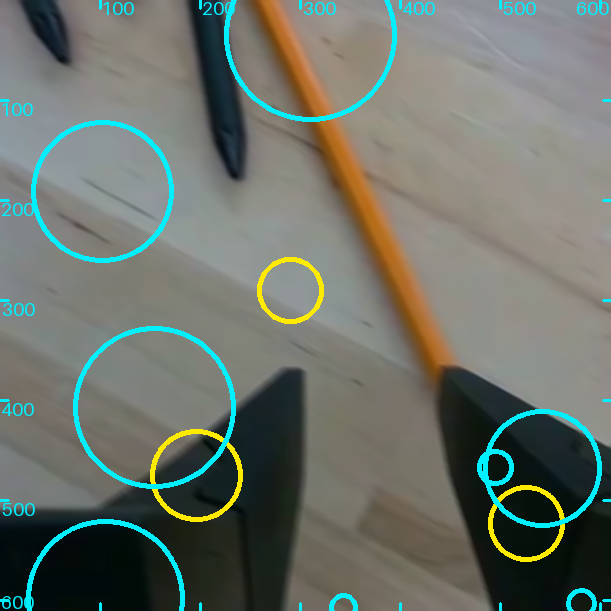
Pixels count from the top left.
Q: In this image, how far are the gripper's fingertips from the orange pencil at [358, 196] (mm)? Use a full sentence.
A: Distance from the claw tips to the orange pencil at [358, 196] is estimated at 70 mm.
